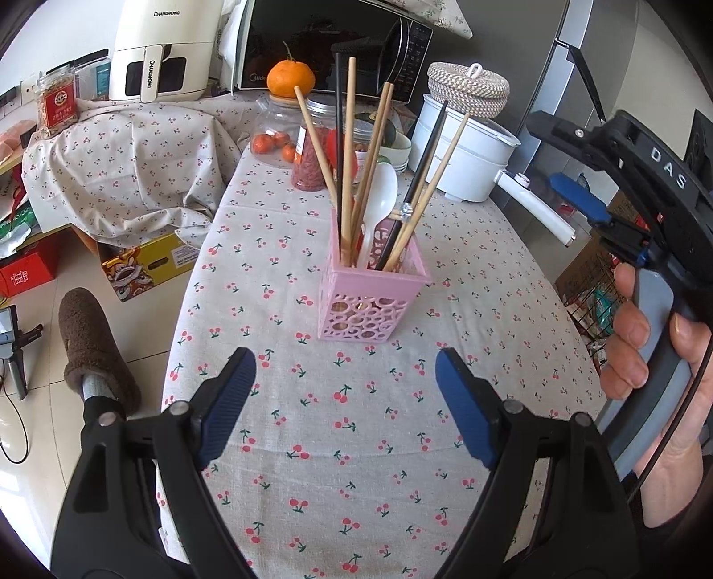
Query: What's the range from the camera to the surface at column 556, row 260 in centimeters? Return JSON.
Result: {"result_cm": 119.6}
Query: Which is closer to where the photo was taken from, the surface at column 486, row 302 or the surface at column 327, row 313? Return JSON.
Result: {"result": "surface at column 327, row 313"}
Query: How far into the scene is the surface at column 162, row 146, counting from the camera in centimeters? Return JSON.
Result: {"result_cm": 39.7}
